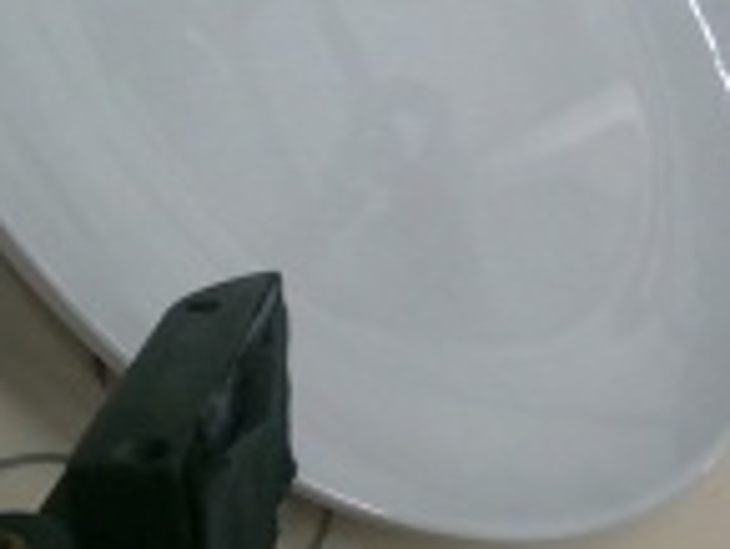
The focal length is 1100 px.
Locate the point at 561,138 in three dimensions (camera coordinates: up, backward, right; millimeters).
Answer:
(29, -228, 41)

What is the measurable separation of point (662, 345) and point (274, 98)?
96 mm

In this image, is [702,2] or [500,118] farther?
[702,2]

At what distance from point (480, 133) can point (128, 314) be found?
0.089 meters

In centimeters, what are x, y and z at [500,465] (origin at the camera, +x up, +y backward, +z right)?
(-3.3, -18.8, 2.4)

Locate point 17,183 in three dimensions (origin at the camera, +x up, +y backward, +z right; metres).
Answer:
(0.012, -0.152, -0.047)

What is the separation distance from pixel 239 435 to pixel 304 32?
4.89 inches

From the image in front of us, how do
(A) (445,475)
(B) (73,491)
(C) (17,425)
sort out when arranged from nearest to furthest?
(B) (73,491)
(C) (17,425)
(A) (445,475)

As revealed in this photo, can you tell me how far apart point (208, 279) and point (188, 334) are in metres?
0.076

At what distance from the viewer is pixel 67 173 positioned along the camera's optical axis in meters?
0.160

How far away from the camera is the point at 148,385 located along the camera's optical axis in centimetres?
8.4

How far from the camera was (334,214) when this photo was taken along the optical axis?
18.7 cm

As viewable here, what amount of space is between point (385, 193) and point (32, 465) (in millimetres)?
79

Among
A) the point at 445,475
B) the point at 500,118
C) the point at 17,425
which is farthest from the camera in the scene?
the point at 500,118

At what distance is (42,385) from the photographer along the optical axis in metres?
0.149

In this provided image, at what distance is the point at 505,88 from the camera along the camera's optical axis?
8.78 inches

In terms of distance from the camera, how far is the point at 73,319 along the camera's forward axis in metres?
0.145

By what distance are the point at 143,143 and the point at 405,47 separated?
0.062 m

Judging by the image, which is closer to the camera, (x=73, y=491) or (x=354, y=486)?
(x=73, y=491)

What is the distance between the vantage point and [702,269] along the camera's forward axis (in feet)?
0.788

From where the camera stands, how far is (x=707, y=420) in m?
0.213

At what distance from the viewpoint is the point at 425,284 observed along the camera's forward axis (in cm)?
19.3
